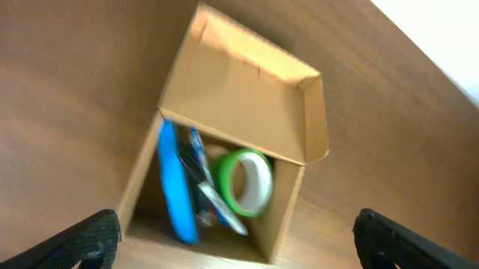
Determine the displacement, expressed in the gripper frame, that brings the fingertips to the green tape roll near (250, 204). Right by 0.015 m, down by 0.173 m and forward by 0.201 m
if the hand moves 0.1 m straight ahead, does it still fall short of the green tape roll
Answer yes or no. Yes
